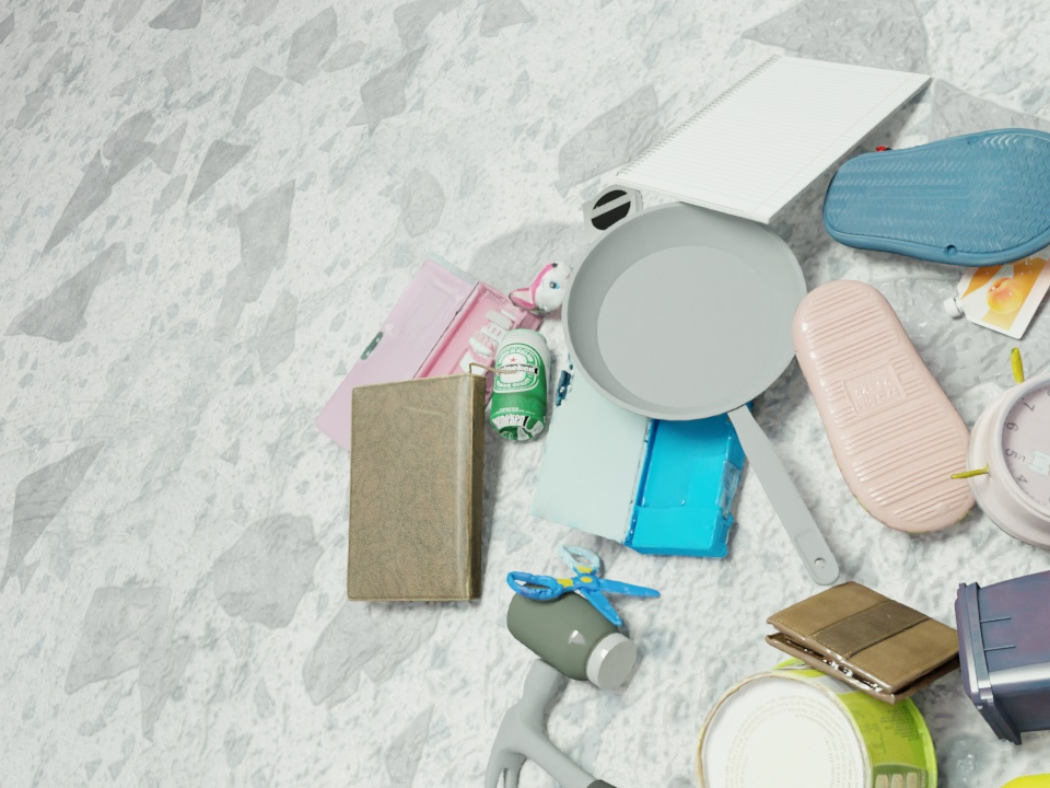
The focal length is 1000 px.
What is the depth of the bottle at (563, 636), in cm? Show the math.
Edges: (516, 594), (622, 686)
True size ≈ 11.4 cm
Apparent size = √((622 - 516)² + (686 - 594)²) = 140 px
Depth = focal length · true size / apparent size = 1000 · 11.4 / 140 = 81.4 cm
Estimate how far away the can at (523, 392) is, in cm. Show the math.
Edges: (526, 328), (516, 441)
True size ≈ 10.8 cm
Apparent size = √((526 - 516)² + (441 - 328)²) = 113 px
Depth = focal length · true size / apparent size = 1000 · 10.8 / 113 = 95.6 cm
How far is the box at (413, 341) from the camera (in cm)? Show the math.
Edges: (468, 274), (346, 448)
True size ≈ 22.3 cm
Apparent size = √((468 - 346)² + (448 - 274)²) = 213 px
Depth = focal length · true size / apparent size = 1000 · 22.3 / 213 = 104.7 cm
